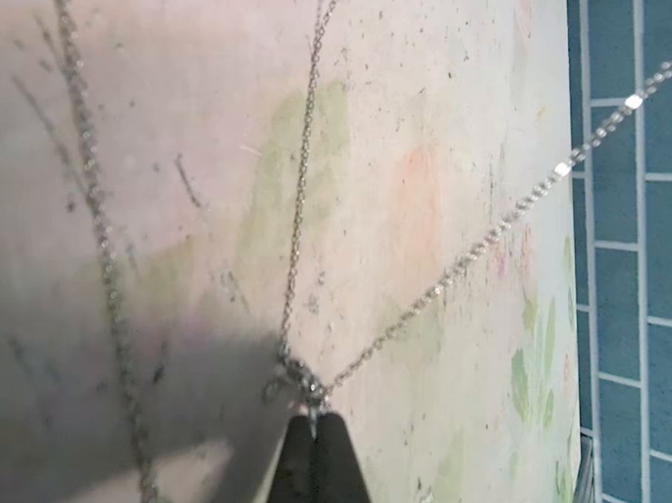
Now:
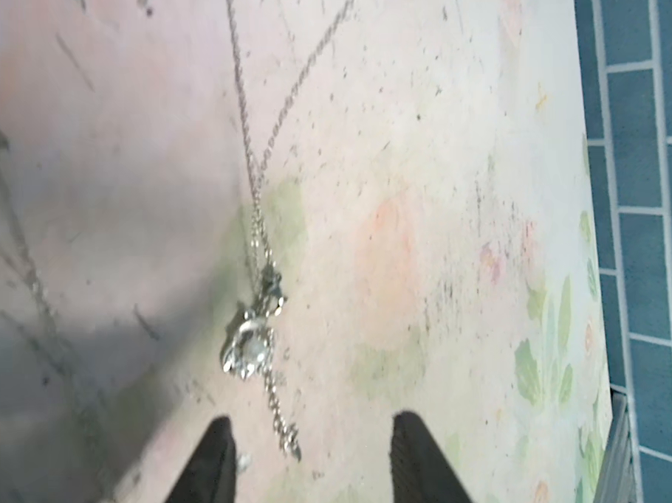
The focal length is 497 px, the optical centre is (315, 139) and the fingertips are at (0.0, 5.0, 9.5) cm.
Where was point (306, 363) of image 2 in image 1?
[338, 297]
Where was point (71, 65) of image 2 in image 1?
out of view
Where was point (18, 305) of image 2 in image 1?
[51, 97]
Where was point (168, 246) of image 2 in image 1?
[218, 100]
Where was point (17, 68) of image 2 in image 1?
out of view
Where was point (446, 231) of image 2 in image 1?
[464, 205]
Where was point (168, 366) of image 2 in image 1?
[205, 245]
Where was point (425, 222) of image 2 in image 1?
[449, 187]
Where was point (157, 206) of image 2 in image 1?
[212, 48]
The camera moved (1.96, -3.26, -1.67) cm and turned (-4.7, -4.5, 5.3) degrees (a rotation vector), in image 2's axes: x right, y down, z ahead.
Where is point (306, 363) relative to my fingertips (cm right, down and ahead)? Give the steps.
In image 1: (338, 297)
Lens distortion: small
Corrected for the turn = (338, 297) rotated by (4.7, 4.5, -5.3) degrees = (389, 250)
Disparity in y = 250 - 363 = -113 px
Pixels from centre = 250 - 139 = 111 px
Depth = (focal length * move down - pixels from centre * move ahead) / disparity = (497 * (-3.26) - 111 * (-1.67)) / (-113) = (-1620.22 - (-185.37)) / (-113) = -1434.85 / (-113) = 12.7 cm
Right of the camera ≈ -0.2 cm
Down from the camera ≈ 5.4 cm
Offset = (right, down, depth) - fingertips = (-0.2, 5.4, 12.7) - (0.0, 5.0, 9.5) = (-0.2, 0.4, 3.2) cm
Between the fingers? no
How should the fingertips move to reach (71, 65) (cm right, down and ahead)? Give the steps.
In image 1: out of view, so can't triangulate
Estimated depth ≈ 8.8 cm
Right of the camera = (x - centre x) * depth / focal length = (71 - 315) * 8.8 / 497 = -4.3 cm
Down from the camera = (y - centre y) * depth / focal length = (65 - 139) * 8.8 / 497 = -1.3 cm
Offset = (right, down, depth) - fingertips = (-4.3, -1.3, 8.8) - (0.0, 5.0, 9.5) = (-4.3, -6.3, -0.7) cm
Between the fingers? no
